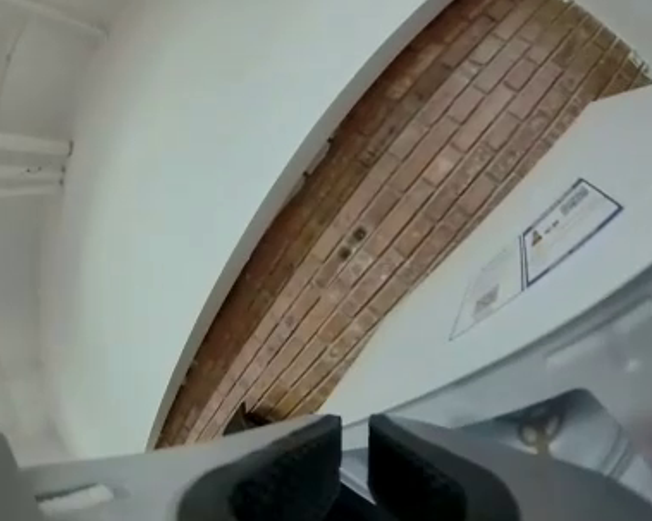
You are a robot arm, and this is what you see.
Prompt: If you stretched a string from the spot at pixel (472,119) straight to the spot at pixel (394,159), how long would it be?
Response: 25.4 centimeters.

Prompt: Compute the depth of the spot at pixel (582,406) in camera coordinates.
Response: 18.4 centimeters.

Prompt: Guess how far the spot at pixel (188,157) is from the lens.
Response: 82.2 centimeters.

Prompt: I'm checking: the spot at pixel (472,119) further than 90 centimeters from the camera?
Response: Nope.

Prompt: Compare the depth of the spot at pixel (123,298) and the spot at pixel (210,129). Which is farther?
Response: The spot at pixel (123,298).

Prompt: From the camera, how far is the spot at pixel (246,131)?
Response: 72.9 centimeters.

